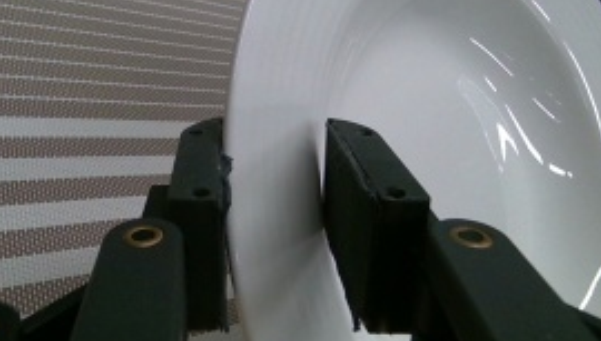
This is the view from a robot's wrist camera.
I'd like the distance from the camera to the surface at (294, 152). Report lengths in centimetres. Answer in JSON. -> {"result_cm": 10.0}
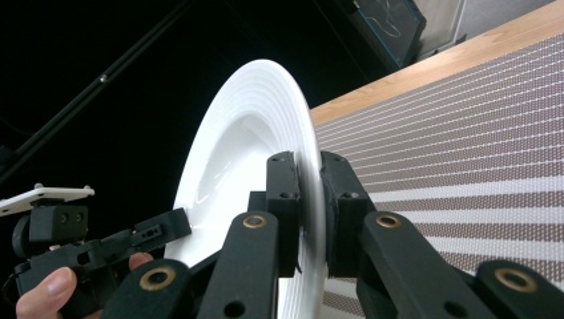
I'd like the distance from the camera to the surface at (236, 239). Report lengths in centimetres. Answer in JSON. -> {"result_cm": 6.3}
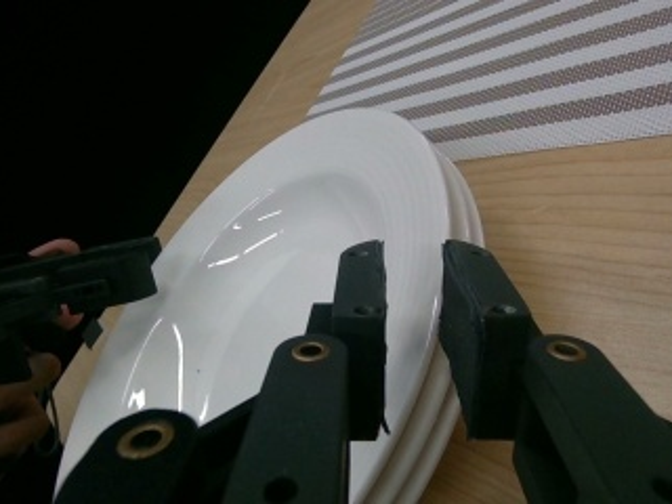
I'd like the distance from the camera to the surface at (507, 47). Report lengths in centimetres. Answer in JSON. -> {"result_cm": 24.2}
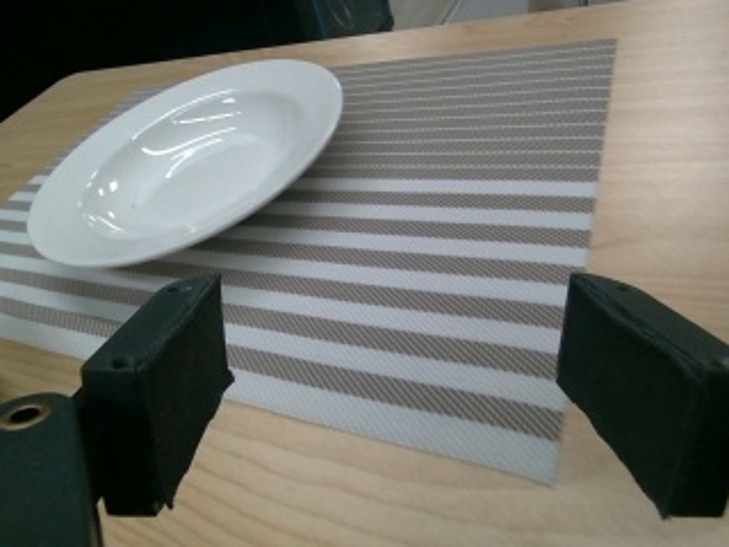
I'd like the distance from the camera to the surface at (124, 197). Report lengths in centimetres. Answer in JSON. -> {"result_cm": 34.2}
